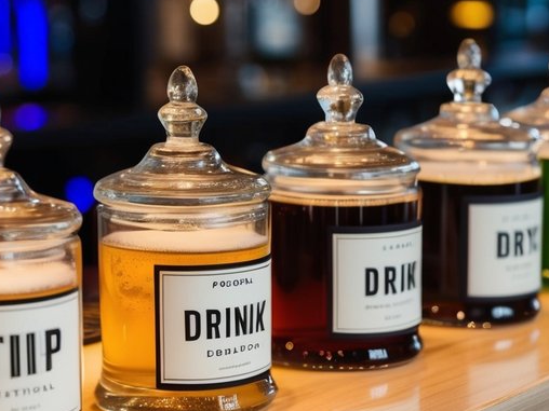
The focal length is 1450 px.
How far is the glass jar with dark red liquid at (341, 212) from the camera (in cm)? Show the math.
Opposite edges: (335, 55), (351, 369)
Actual size ~ 20.7 cm
Apparent size = sqrt((351 - 335)**2 + (369 - 55)**2) = 314 px
Depth = focal length * actual size / apparent size = 1450 * 20.7 / 314 = 95.6 cm
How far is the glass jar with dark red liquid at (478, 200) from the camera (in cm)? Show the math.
Opposite edges: (463, 40), (510, 323)
Actual size ~ 21.2 cm
Apparent size = sqrt((510 - 463)**2 + (323 - 40)**2) = 287 px
Depth = focal length * actual size / apparent size = 1450 * 21.2 / 287 = 107.1 cm
